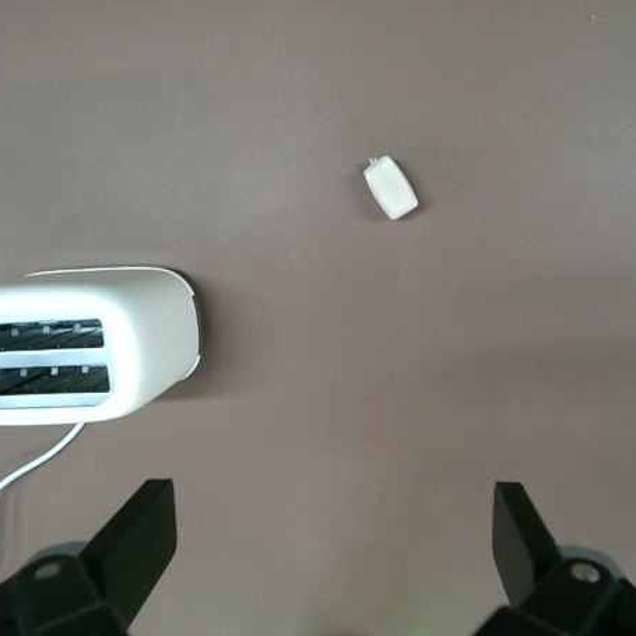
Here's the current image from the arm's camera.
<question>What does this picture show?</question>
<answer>It shows a gripper's view of a grey-brown surface with a white toaster and a small white object on it.</answer>
<question>Must the end effector translate rightward to align with the cream toaster seen at column 58, row 345? Format: JSON</question>
<answer>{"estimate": false}</answer>
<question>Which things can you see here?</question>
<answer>A white toaster with its cord, a small white object, and two black gripper fingers.</answer>
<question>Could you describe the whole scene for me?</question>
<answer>A white toaster with two long slots sits at the left on a plain grey-brown surface, with a white cord trailing from it. A small white object with slightly bulging sides lies on its own toward the upper right. Two black gripper fingers reach in from the bottom corners.</answer>
